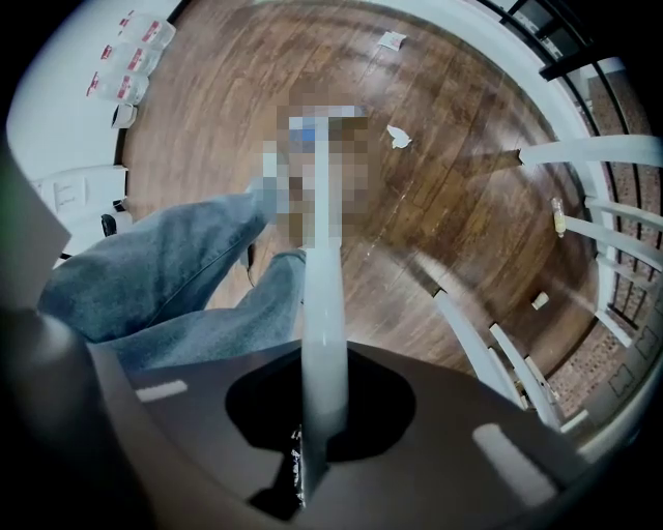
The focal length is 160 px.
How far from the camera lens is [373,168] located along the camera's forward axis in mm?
488

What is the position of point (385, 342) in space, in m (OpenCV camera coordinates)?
(0.318, 0.445, 0.776)

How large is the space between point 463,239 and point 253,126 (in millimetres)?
972

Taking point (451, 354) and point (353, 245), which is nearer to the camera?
point (353, 245)

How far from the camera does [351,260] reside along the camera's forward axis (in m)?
0.637

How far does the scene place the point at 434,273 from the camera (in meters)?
0.587

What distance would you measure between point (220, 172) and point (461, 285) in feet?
4.016

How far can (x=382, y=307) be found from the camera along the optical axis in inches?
27.41

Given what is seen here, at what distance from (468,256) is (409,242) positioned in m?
0.283

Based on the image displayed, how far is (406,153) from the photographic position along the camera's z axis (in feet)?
1.462

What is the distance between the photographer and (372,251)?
1.984ft

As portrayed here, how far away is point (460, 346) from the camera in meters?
0.706

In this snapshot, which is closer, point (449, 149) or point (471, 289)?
point (449, 149)

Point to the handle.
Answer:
(323,310)

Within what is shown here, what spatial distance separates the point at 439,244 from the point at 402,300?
0.293m

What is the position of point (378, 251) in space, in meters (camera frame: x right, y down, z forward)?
(0.200, -0.042, 0.600)

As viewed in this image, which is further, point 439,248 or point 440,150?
point 439,248

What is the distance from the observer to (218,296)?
2.968 ft
